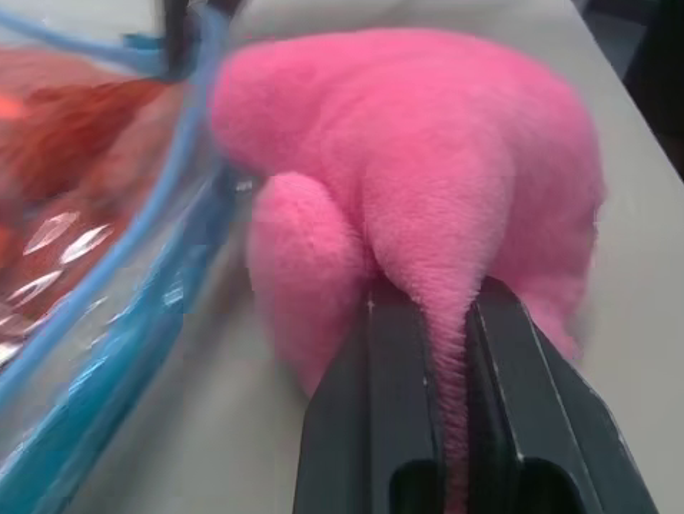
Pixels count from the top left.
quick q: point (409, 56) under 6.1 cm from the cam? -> No.
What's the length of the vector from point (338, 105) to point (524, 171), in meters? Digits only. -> 0.036
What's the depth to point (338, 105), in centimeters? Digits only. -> 10.4
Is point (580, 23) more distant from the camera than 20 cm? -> Yes.
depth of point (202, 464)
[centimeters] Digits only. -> 11.2
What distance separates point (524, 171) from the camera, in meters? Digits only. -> 0.093
